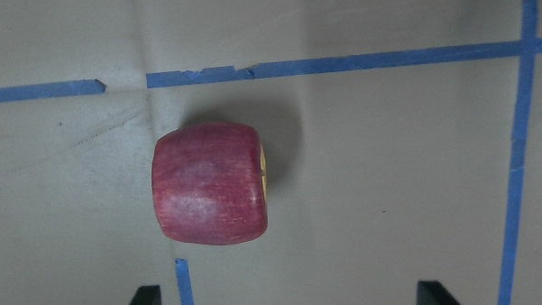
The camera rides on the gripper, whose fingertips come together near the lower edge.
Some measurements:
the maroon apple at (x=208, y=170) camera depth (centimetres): 23
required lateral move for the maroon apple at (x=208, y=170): left
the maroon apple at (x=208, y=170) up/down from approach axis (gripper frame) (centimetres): up 3
